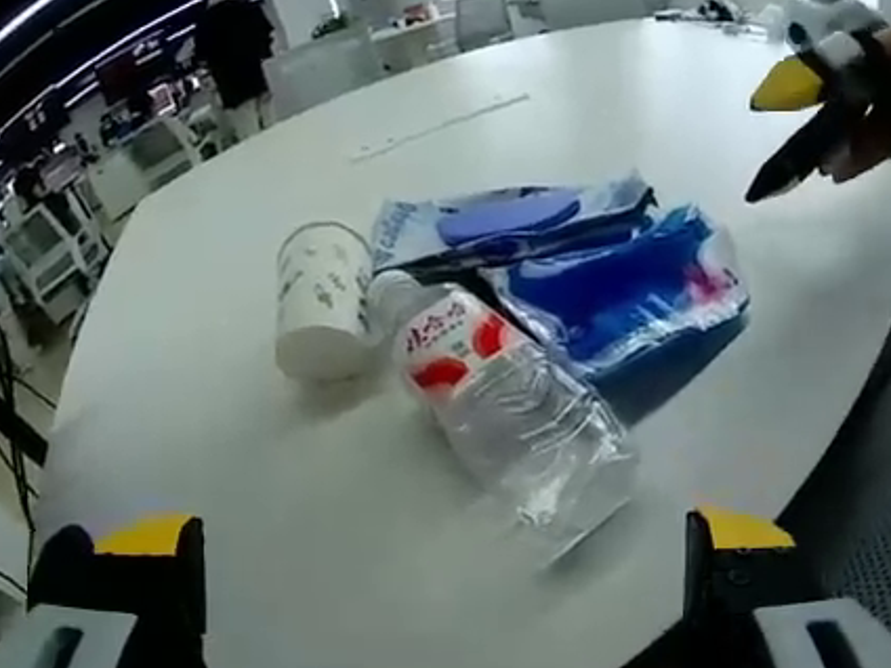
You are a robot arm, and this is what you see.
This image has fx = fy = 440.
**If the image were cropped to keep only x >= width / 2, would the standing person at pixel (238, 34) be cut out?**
Yes

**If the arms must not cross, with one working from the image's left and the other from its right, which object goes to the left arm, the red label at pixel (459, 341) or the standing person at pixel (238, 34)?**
The standing person

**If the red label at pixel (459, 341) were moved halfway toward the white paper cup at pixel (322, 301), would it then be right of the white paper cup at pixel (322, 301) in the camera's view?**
Yes

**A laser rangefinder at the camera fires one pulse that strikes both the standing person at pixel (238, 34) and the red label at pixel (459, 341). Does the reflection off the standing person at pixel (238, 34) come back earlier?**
No

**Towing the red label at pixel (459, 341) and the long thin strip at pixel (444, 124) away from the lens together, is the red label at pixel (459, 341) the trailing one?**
Yes

